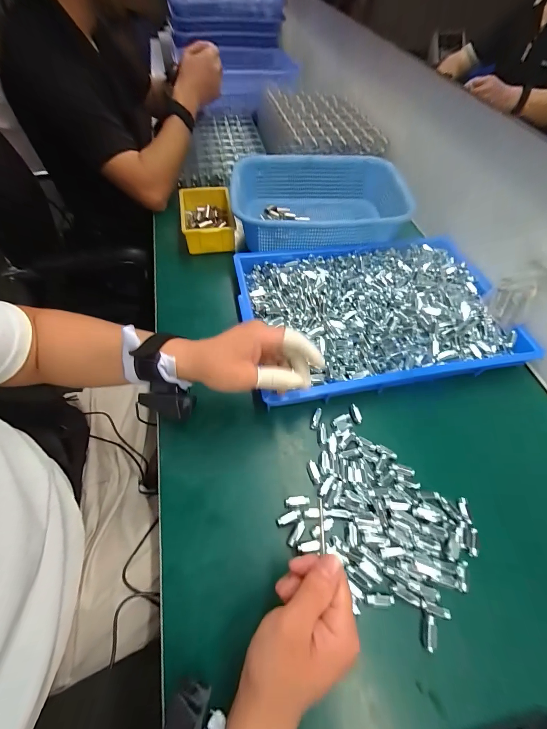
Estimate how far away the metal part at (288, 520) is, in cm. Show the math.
Edge pixels: (276, 523), (300, 513)
Real span ≈ 2.9 cm
Span in pixels = √((300 - 276)² + (523 - 513)²) = 26 px
Focal length ≈ 290 px
Distance from the camera = focal length · real span / span in pixels = 290 · 2.9 / 26 = 32.3 cm
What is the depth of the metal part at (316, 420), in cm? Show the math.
Edge pixels: (319, 407), (312, 430)
Real span ≈ 3.1 cm
Span in pixels = √((319 - 312)² + (430 - 407)²) = 24 px
Distance from the camera = focal length · real span / span in pixels = 290 · 3.1 / 24 = 37.5 cm
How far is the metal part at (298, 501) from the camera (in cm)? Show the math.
Edge pixels: (284, 503), (310, 500)
Real span ≈ 3.0 cm
Span in pixels = √((310 - 284)² + (503 - 500)²) = 26 px
Distance from the camera = focal length · real span / span in pixels = 290 · 3.0 / 26 = 33.5 cm
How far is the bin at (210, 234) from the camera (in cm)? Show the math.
Edge pixels: (206, 187), (206, 254)
Real span ≈ 13.5 cm
Span in pixels = 254 - 187 = 67 px
Distance from the camera = focal length · real span / span in pixels = 290 · 13.5 / 67 = 58.4 cm
